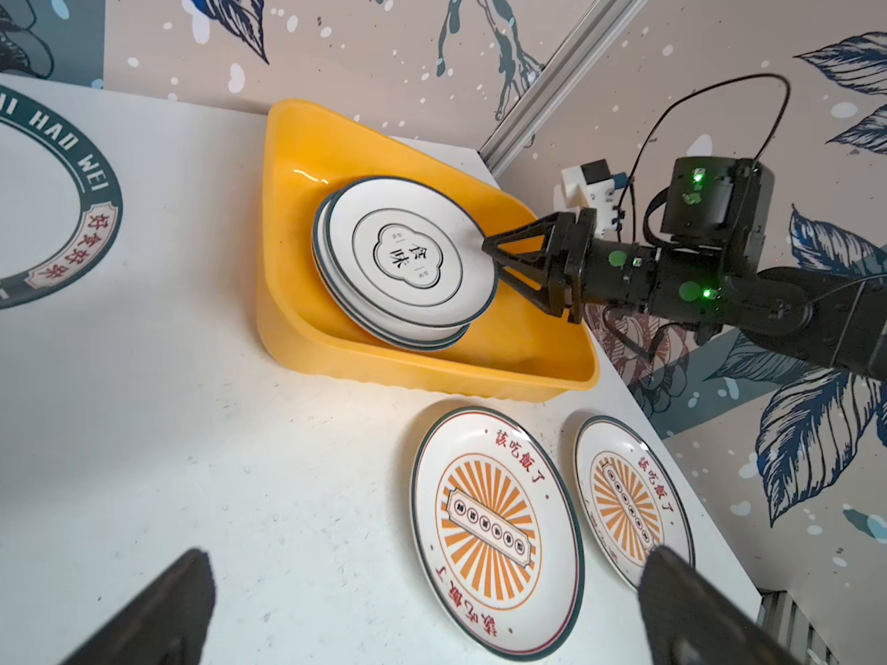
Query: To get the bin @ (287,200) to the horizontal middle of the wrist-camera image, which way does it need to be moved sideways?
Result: right
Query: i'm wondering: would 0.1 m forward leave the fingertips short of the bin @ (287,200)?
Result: yes
